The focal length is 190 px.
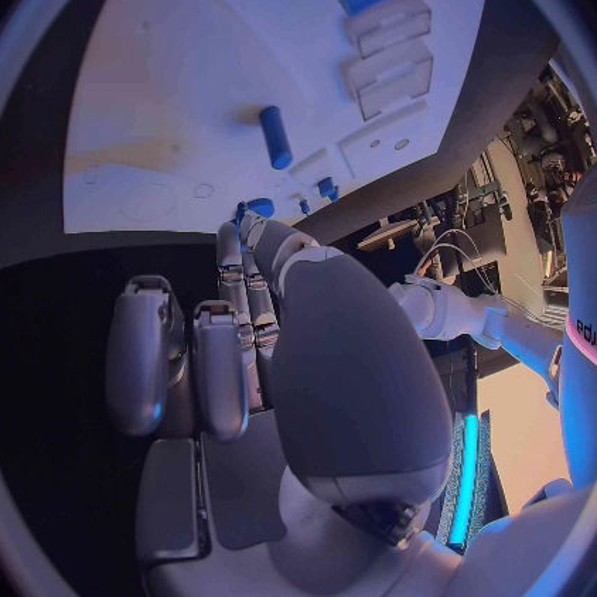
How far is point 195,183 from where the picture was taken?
6.78 inches

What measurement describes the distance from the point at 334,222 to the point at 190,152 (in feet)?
1.467

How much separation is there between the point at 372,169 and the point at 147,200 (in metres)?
0.318

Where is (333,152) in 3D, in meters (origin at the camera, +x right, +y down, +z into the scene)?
(0.043, -0.145, 0.206)

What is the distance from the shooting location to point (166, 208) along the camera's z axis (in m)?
0.183

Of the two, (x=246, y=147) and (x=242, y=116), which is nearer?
(x=242, y=116)

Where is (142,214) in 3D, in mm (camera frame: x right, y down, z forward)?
(-181, -78, 168)

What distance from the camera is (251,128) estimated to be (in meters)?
0.138

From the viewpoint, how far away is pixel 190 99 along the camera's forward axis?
0.090m

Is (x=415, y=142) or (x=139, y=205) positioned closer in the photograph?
(x=139, y=205)

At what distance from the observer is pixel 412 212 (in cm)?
140.5

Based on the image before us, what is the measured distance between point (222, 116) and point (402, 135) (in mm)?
216

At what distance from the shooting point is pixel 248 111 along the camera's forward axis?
0.120 meters

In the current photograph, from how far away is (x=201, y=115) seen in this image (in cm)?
10.6

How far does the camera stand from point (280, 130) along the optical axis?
0.373 ft

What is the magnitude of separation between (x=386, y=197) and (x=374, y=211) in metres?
0.096

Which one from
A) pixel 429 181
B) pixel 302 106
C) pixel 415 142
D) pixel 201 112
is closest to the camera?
pixel 201 112

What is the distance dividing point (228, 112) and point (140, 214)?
14.3 centimetres

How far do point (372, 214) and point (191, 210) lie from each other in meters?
0.536

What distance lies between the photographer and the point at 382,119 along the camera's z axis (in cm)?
16.1

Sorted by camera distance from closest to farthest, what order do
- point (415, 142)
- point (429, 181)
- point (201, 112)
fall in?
1. point (201, 112)
2. point (415, 142)
3. point (429, 181)

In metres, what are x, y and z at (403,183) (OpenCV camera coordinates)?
(0.251, -0.219, 0.380)

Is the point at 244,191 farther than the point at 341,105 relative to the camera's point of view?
Yes
